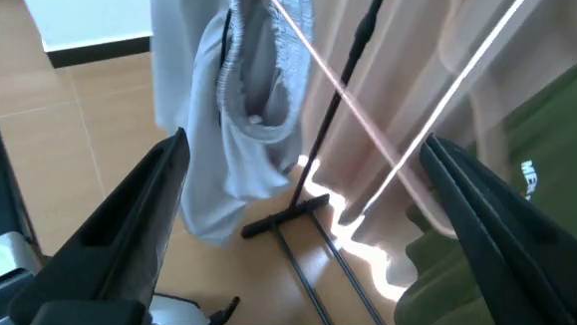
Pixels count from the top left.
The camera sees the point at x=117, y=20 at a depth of 161.9 centimetres.
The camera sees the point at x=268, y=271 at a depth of 112.0 centimetres.
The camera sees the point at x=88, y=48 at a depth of 158.2 centimetres.
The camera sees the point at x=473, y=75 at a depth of 63.1 centimetres.
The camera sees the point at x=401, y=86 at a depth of 79.5 centimetres.
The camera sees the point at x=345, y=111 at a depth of 104.8 centimetres.
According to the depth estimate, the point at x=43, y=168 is 124.2 centimetres from the camera.
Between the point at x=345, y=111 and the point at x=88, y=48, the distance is 135.8 centimetres.
